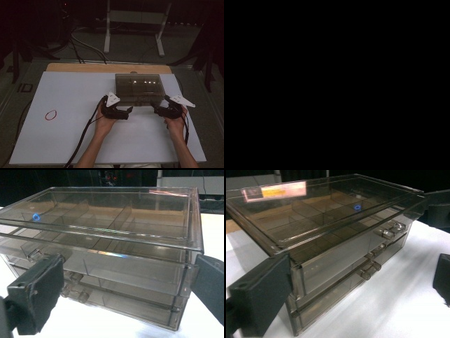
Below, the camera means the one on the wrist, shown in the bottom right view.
The spot at pixel [435, 248] and the spot at pixel [308, 187] differ in depth, and the closer of them is the spot at pixel [308, 187].
The spot at pixel [264, 178] and the spot at pixel [308, 329] differ in depth, and the closer of them is the spot at pixel [308, 329].
The vector from the spot at pixel [267, 292] to the spot at pixel [308, 329] has a length of 4.3 inches.
